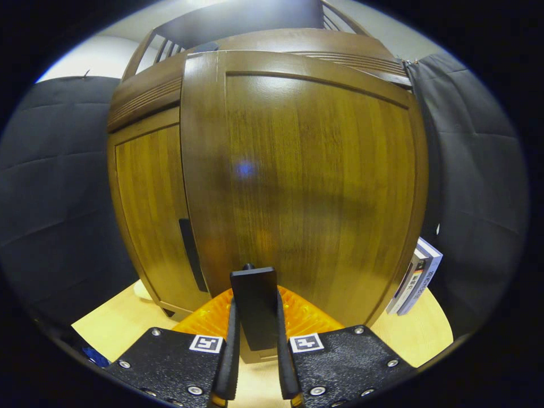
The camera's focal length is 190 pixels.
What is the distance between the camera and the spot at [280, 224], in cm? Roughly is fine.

13 centimetres

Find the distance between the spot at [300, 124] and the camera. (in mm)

114 millimetres

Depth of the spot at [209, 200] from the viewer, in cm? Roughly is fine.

13 centimetres

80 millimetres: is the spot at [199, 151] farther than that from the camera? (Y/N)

Y

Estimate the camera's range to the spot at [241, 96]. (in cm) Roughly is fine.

11 centimetres

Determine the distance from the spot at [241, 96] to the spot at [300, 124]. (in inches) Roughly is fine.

2 inches

